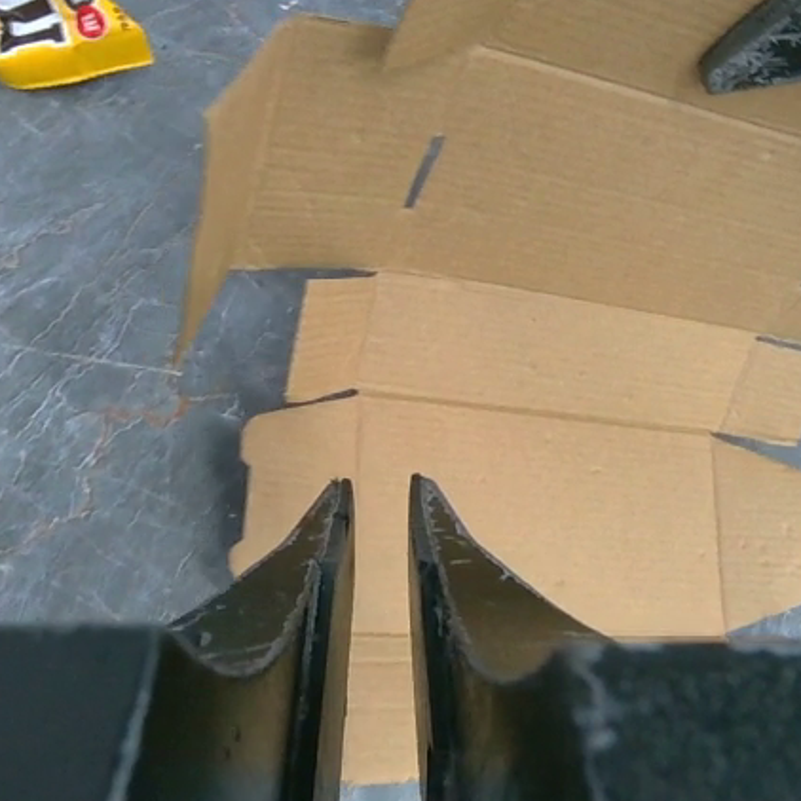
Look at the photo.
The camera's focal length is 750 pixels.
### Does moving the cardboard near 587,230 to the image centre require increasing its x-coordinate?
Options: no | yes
no

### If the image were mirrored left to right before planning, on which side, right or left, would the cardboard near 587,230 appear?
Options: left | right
left

